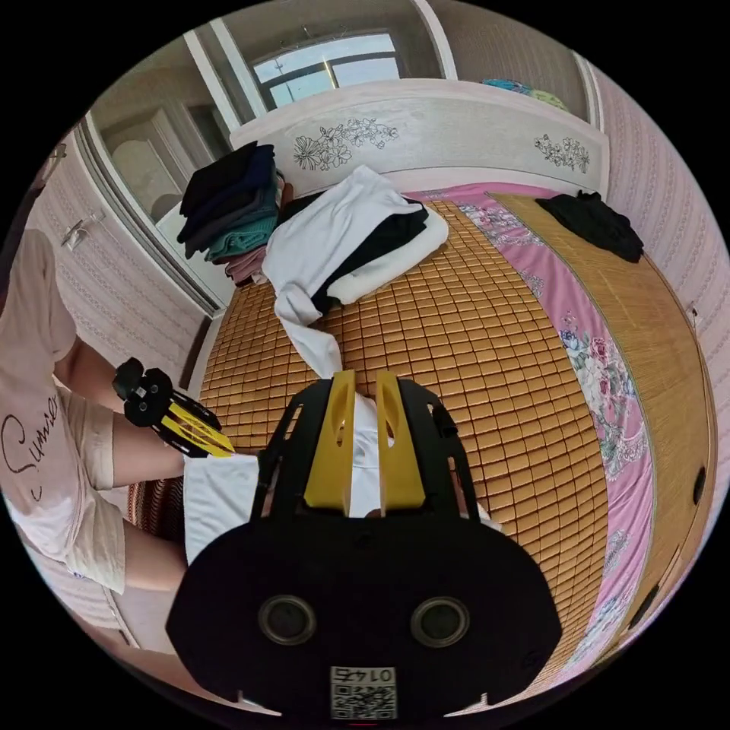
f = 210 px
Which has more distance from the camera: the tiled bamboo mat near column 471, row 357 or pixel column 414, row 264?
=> Pixel column 414, row 264.
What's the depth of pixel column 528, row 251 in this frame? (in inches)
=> 17.5 in.
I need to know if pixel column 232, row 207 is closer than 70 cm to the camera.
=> Yes.
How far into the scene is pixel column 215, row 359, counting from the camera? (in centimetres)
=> 50.2 cm.
